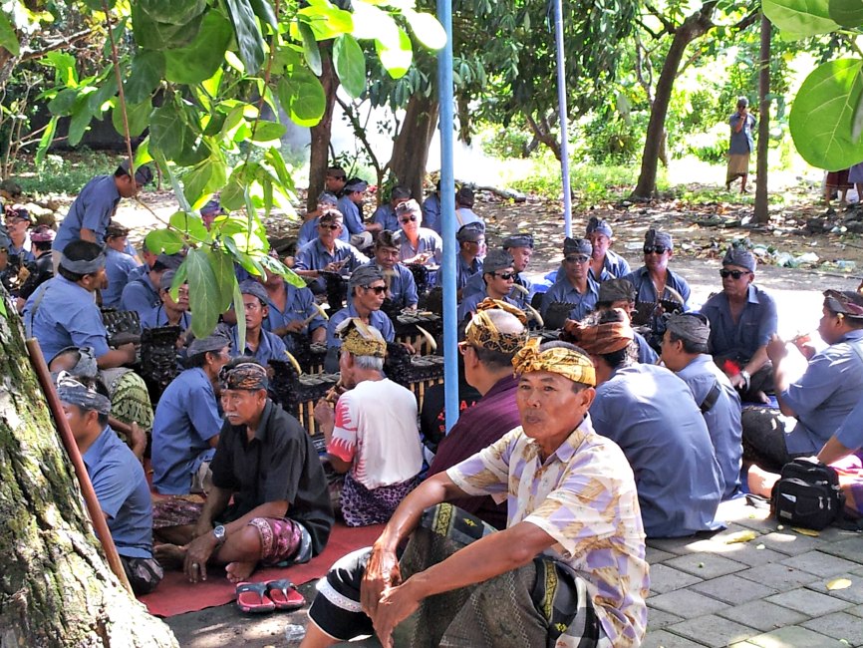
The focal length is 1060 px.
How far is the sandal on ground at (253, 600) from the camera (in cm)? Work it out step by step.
Endpoints: (236, 603), (274, 603)
True size: about 17.6 cm
Size in the image = 274 - 236 = 38 px
Distance = focal length * true size / size in the image = 1060 * 17.6 / 38 = 490.9 cm
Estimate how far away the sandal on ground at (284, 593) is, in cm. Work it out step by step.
Endpoints: (267, 595), (303, 595)
True size: about 16.6 cm
Size in the image = 303 - 267 = 36 px
Distance = focal length * true size / size in the image = 1060 * 16.6 / 36 = 488.8 cm
